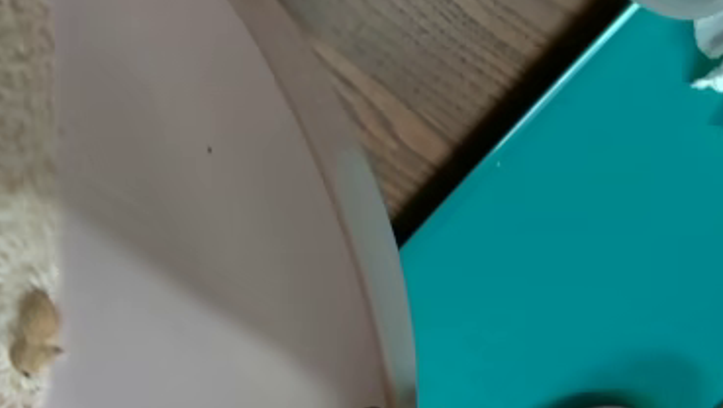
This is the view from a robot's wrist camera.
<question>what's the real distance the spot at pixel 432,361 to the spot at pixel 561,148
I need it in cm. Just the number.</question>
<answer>13.0</answer>
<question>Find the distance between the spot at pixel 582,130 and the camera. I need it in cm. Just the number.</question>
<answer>26.1</answer>
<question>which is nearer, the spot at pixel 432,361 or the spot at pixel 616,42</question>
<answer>spot at pixel 616,42</answer>
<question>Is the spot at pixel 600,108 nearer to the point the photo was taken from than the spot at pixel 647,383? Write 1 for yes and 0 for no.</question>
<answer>1</answer>
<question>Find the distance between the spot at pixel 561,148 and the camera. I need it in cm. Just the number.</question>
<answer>26.4</answer>
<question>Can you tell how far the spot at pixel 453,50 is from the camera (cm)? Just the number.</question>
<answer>23.6</answer>
